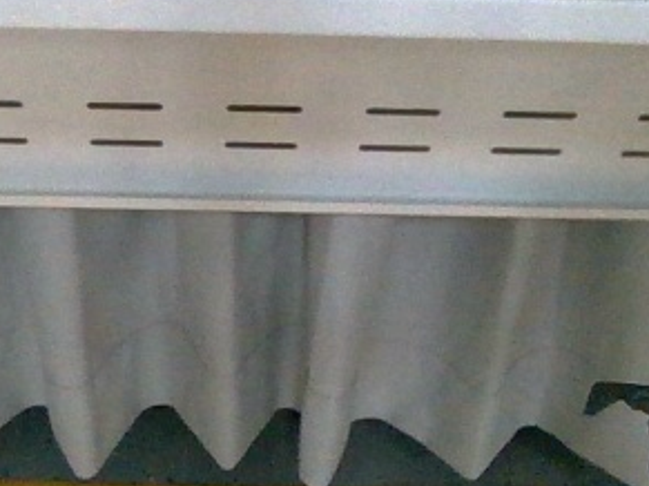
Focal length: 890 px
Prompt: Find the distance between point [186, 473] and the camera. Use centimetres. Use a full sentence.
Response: Point [186, 473] has a depth from the camera of 83.5 centimetres.

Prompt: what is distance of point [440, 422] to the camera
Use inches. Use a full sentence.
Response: Along the camera's viewing axis, point [440, 422] is 32.8 inches out.

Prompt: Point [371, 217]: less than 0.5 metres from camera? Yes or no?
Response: No

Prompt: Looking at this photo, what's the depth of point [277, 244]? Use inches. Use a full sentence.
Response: Seen from the camera, point [277, 244] lies at a depth of 28.8 inches.

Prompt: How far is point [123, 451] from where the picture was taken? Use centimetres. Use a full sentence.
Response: The camera sees point [123, 451] at a depth of 83.3 centimetres.

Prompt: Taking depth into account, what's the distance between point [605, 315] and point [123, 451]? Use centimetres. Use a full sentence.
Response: The real-world distance between point [605, 315] and point [123, 451] is approximately 44.6 centimetres.

